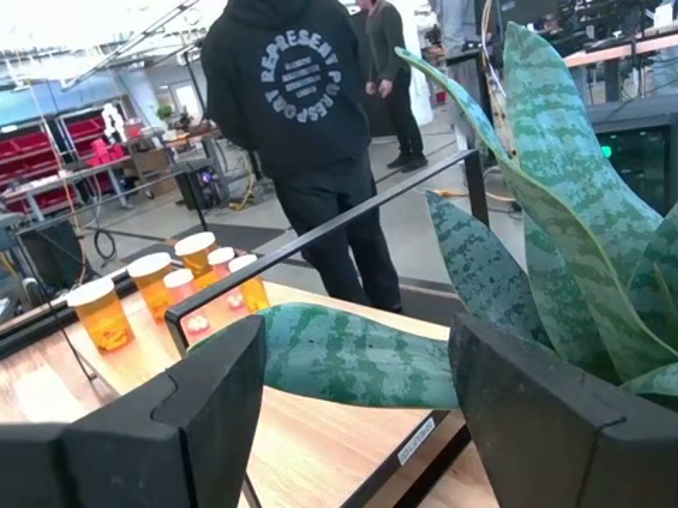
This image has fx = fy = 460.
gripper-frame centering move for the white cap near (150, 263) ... left: 19.7 centimetres and down: 12.9 centimetres
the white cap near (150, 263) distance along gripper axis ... 37.5 centimetres
